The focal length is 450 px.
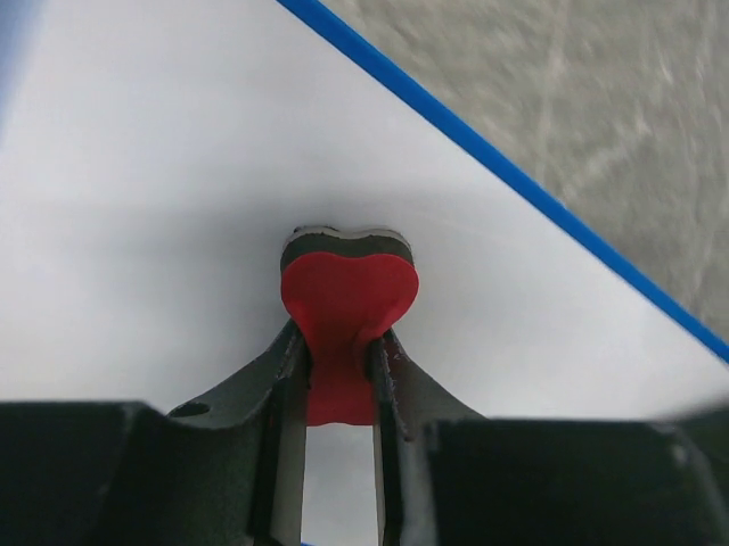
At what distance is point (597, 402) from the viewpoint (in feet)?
0.62

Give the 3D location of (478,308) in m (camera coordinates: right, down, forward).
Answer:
(0.039, 0.011, 0.151)

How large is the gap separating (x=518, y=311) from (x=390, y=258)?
60 mm

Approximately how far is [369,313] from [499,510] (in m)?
0.09

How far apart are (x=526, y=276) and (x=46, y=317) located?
0.15 m

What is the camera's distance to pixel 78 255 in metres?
0.13

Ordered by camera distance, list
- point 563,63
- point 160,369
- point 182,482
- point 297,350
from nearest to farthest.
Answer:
point 182,482, point 297,350, point 160,369, point 563,63

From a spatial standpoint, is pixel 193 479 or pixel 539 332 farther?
pixel 539 332

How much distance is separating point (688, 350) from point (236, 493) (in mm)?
184

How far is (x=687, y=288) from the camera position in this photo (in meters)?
0.45

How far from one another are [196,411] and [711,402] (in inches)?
8.68

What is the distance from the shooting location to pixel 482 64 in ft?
1.04

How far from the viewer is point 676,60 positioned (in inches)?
16.95

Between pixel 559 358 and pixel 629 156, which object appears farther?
pixel 629 156

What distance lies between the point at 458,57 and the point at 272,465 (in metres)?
0.30

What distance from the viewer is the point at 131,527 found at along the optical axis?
3.8 cm

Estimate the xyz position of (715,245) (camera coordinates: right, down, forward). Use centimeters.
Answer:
(38.1, -3.3, 47.6)

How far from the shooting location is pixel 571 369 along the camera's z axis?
0.17 metres

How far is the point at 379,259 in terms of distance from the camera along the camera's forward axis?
0.390 ft

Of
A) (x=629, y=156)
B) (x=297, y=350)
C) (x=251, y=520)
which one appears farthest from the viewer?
(x=629, y=156)

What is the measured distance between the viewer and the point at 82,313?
0.453ft

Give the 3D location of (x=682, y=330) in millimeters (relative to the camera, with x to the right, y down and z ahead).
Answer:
(121, 21, 166)

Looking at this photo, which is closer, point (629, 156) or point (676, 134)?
point (629, 156)
